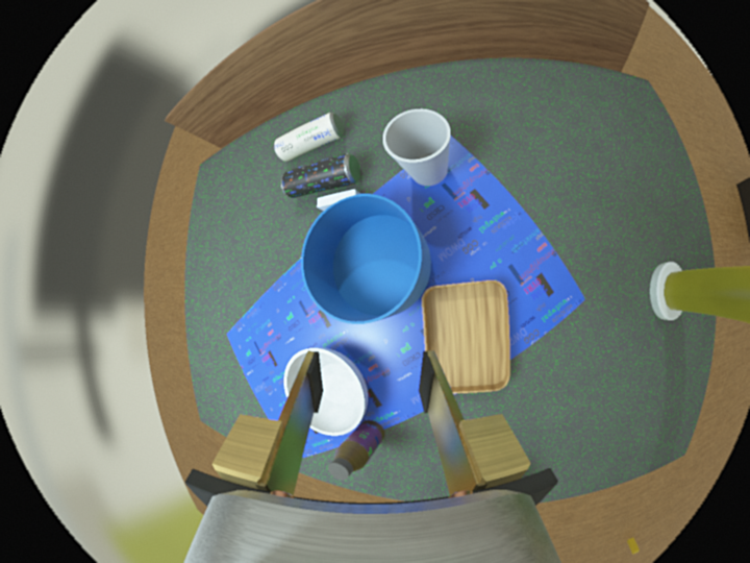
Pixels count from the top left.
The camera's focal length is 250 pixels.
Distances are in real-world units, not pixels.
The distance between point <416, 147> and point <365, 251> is 178 mm.
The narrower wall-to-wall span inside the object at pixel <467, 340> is 108 mm.
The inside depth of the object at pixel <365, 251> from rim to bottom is 78 mm.
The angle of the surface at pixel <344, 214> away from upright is 0°.
